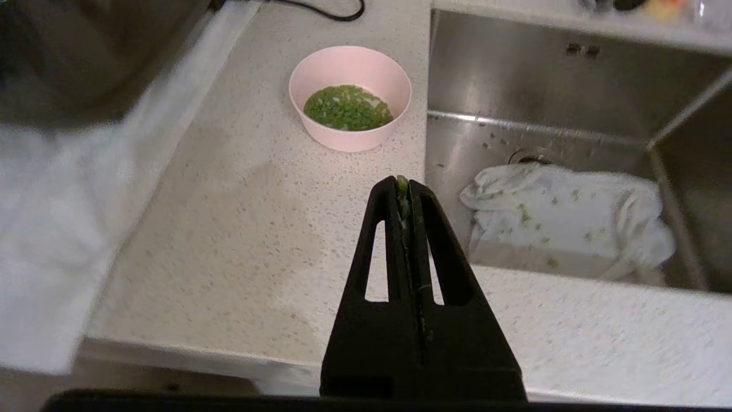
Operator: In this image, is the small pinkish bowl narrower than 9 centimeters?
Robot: No
